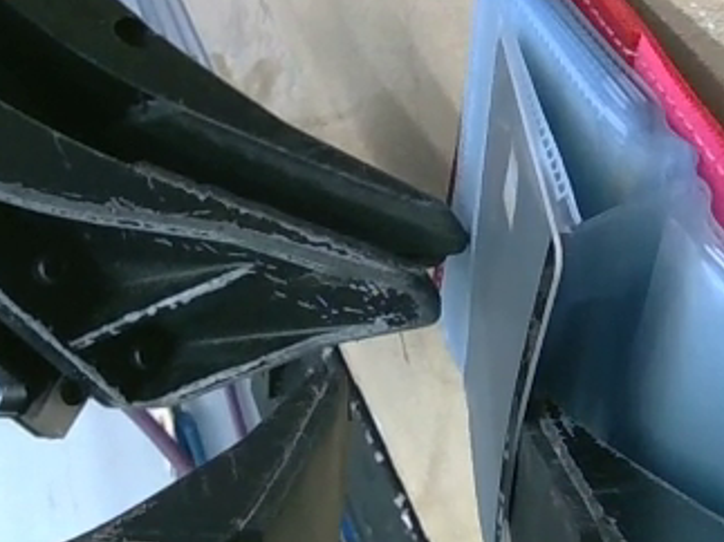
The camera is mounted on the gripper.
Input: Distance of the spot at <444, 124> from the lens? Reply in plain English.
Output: The spot at <444, 124> appears at a camera distance of 20.6 cm.
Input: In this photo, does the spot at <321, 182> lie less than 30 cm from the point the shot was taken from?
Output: Yes
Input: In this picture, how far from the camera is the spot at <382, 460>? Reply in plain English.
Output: The spot at <382, 460> lies at roughly 29.6 cm from the camera.
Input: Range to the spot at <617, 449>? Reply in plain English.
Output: The spot at <617, 449> lies at roughly 13.3 cm from the camera.
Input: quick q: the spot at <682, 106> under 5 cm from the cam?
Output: No
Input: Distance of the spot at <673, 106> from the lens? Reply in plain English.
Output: Measured from the camera, the spot at <673, 106> is 11.5 cm away.
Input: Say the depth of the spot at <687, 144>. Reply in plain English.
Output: The spot at <687, 144> lies at roughly 11.1 cm from the camera.
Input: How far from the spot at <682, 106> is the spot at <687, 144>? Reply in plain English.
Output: The segment joining the spot at <687, 144> and the spot at <682, 106> has a length of 0.6 cm.
